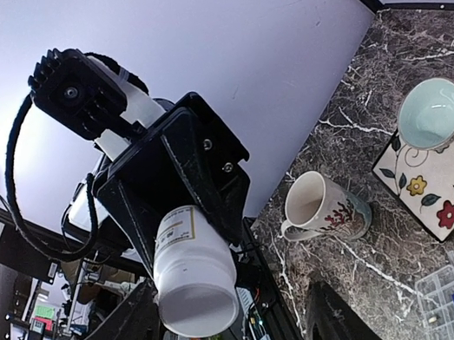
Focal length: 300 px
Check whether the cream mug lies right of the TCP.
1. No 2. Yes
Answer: 2
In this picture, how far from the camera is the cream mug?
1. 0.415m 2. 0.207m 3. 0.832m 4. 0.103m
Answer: 1
